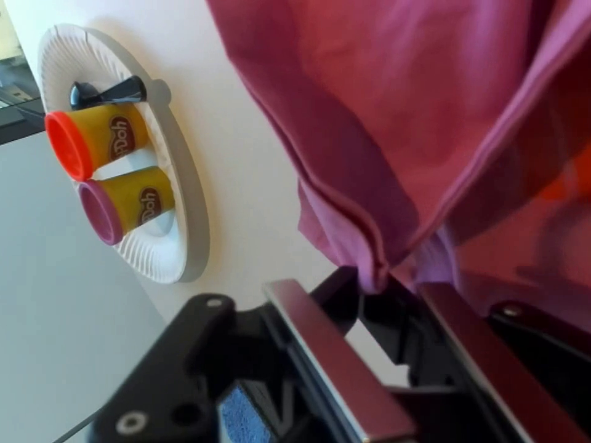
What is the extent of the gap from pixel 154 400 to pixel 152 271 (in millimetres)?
346

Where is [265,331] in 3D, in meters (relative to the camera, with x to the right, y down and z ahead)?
(-0.008, 0.029, 0.117)

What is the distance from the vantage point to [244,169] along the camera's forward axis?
0.872ft

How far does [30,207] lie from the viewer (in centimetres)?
117.7

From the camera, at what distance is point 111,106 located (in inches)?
12.51

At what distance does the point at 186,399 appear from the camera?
3.32 inches

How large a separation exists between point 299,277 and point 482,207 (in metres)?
0.14

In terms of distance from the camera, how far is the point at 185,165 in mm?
305

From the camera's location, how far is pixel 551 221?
0.14 metres

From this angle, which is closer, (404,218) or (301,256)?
(404,218)

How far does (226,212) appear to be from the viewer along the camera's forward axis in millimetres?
305

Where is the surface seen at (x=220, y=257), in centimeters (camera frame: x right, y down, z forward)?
(-5.7, 2.8, 34.3)

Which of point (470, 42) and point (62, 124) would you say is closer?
point (470, 42)

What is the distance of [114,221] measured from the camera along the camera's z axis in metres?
0.31

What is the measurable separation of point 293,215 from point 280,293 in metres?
0.13

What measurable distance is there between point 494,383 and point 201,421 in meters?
0.06
